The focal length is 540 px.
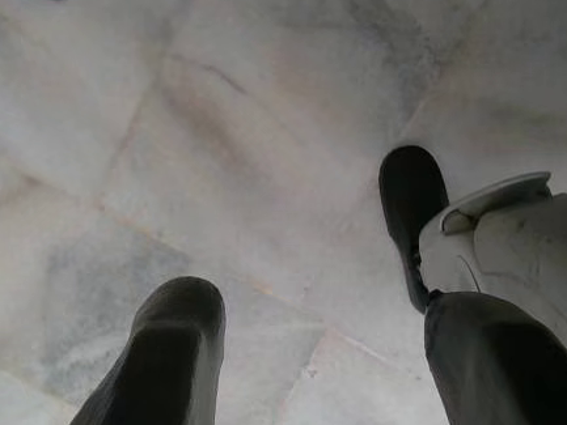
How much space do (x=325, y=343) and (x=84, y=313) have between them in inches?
12.11

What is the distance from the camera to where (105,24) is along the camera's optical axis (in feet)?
2.09

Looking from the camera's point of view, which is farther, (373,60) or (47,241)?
(47,241)

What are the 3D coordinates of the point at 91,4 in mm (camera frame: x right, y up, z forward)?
(-223, 240, 636)

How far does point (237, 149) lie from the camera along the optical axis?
0.64m

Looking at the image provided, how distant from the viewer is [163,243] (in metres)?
0.66

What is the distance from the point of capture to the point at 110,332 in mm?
673

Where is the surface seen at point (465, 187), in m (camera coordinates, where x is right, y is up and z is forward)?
(0.206, 0.028, 0.613)

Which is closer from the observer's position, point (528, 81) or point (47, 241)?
point (528, 81)

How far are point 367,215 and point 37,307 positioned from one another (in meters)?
0.43

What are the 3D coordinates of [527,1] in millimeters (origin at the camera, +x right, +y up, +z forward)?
(259, 224, 590)

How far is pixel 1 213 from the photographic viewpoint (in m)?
0.67

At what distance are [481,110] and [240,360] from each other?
0.41 metres

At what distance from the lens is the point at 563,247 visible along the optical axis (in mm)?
177

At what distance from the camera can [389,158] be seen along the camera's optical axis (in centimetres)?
61.4

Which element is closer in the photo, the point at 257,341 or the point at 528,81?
the point at 528,81

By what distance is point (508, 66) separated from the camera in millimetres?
596

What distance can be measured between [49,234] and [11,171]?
0.09 metres

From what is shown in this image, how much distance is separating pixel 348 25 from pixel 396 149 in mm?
147

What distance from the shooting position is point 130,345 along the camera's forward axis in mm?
74

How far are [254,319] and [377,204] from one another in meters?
0.20
